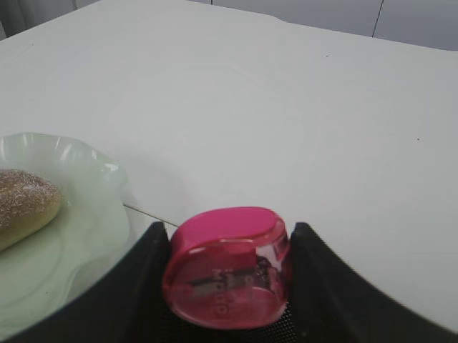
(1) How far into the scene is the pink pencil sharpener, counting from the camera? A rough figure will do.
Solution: 0.10 m
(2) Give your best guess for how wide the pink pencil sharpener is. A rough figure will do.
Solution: 0.04 m
